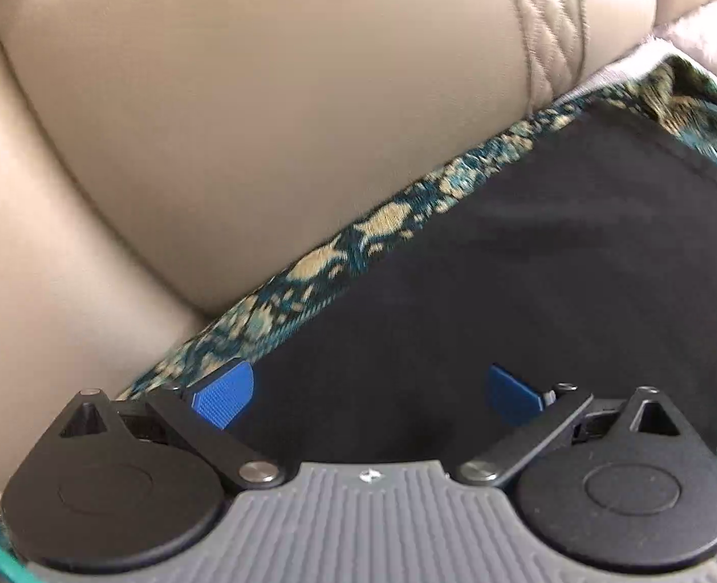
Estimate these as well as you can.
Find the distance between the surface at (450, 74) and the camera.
Depth: 21.3 cm.
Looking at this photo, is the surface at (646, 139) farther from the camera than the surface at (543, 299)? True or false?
true
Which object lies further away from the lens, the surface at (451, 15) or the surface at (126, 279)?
I think the surface at (126, 279).
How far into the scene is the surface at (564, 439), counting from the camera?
Close to 6.8 cm.
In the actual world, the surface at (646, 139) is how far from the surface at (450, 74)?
Estimated: 15.9 cm.
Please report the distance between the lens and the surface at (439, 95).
Roughly 22.1 cm from the viewpoint.
